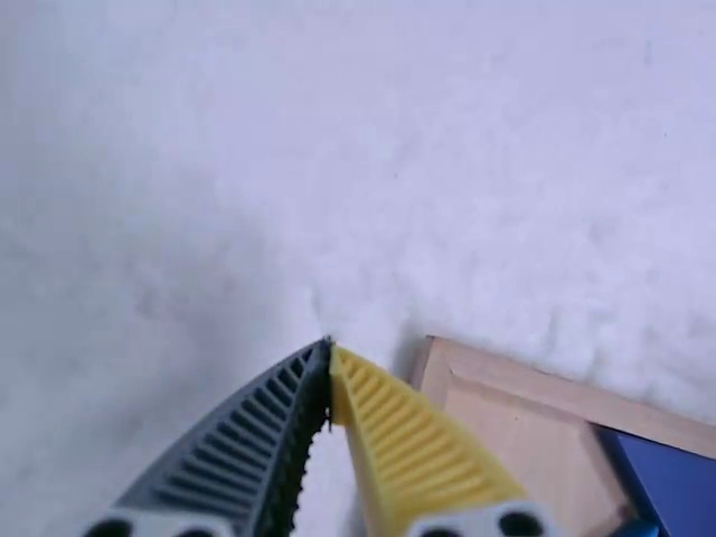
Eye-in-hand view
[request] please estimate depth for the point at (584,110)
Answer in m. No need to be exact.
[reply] 0.16 metres
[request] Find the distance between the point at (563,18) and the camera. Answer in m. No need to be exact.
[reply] 0.16 metres
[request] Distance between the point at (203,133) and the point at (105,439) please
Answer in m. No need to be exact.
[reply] 0.08 metres
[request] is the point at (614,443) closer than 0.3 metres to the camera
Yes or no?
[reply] yes
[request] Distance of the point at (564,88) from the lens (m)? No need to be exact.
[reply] 0.16 metres
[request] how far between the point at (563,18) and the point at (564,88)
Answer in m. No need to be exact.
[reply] 0.02 metres
